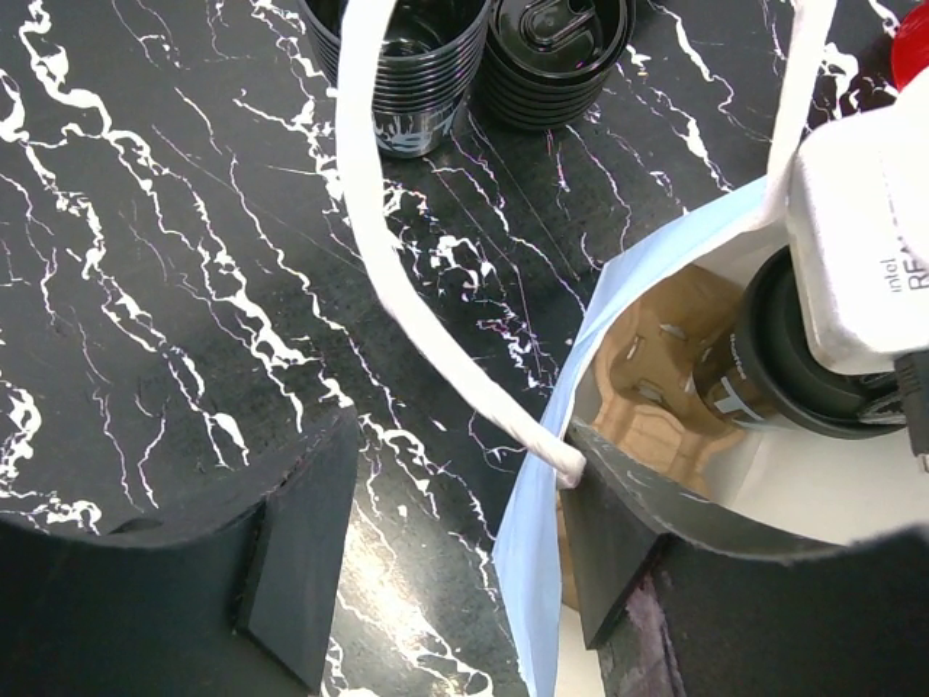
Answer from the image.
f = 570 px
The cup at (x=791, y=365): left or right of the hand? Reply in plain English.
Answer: Right for the cup at (x=791, y=365).
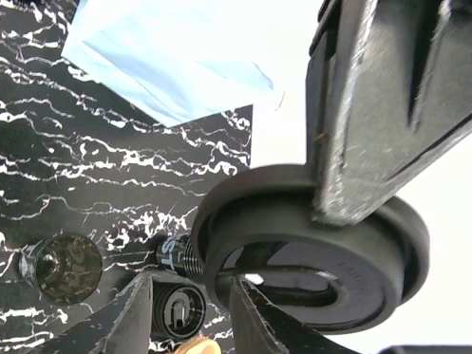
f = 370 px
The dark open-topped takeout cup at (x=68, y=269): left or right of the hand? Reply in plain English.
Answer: Left for the dark open-topped takeout cup at (x=68, y=269).
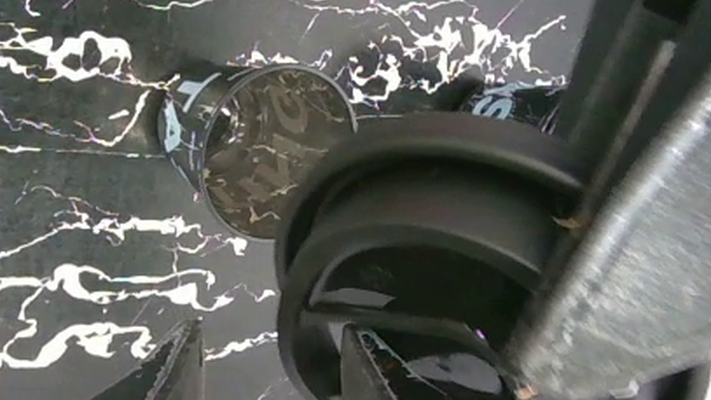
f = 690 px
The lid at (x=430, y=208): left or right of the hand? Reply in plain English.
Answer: Right for the lid at (x=430, y=208).
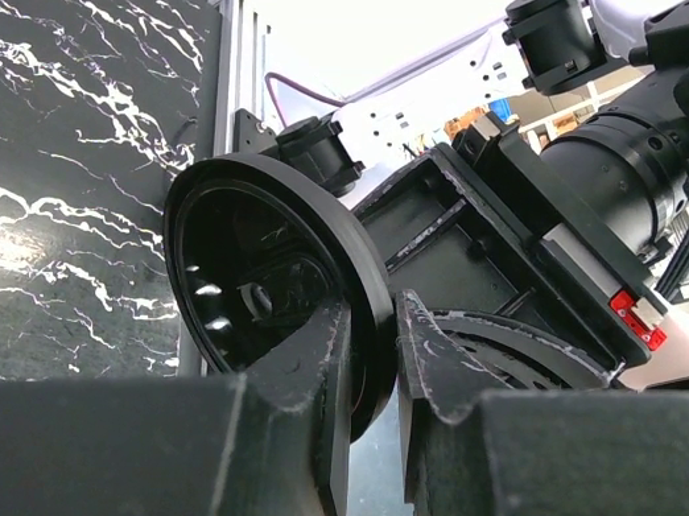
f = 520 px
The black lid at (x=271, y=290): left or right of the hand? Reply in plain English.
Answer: Left for the black lid at (x=271, y=290).
